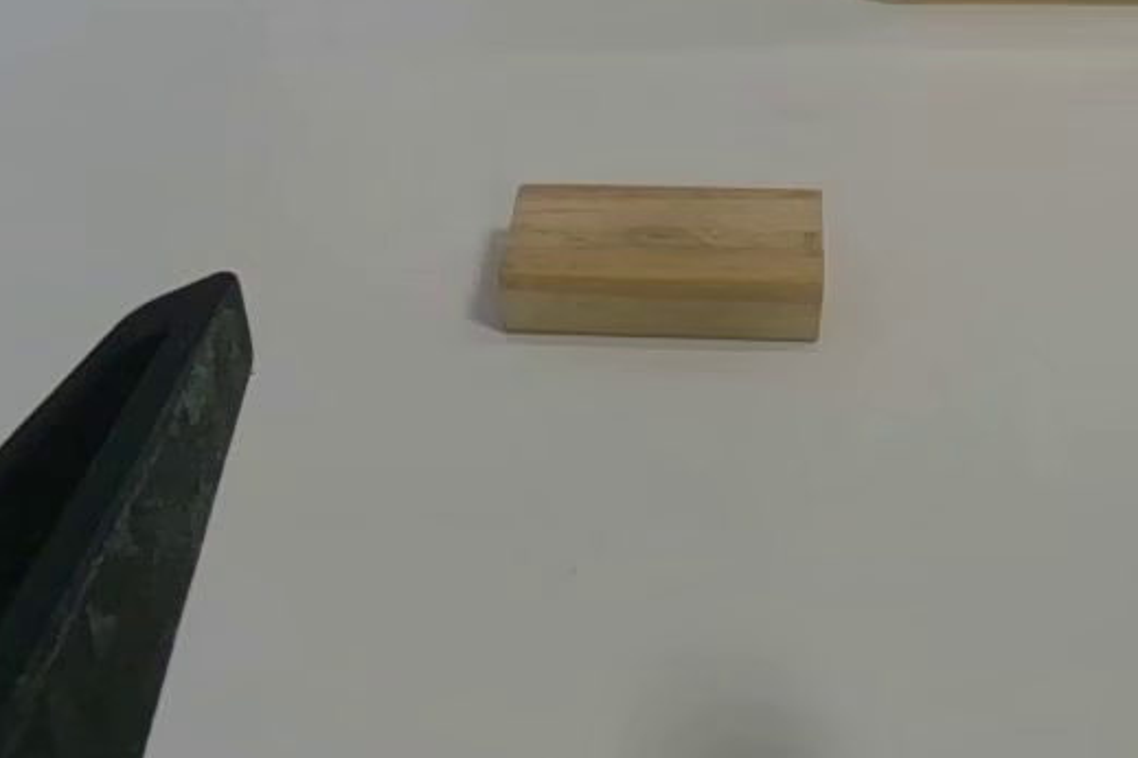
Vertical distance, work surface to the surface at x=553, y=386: 0.0 cm.
